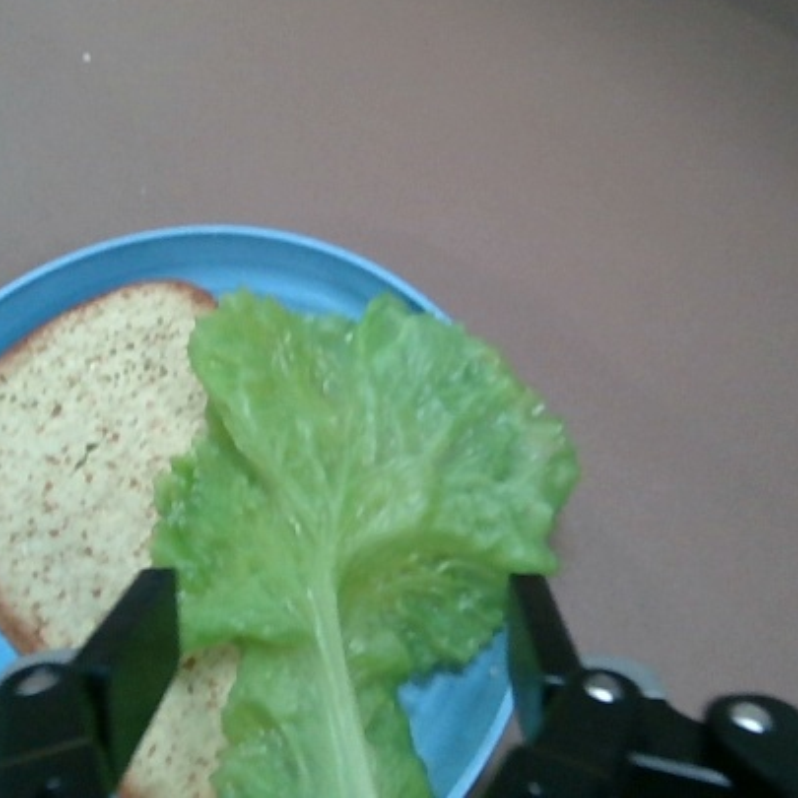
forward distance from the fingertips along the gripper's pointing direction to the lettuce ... 0.029 m
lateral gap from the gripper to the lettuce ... right by 0.003 m
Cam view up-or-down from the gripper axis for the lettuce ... up
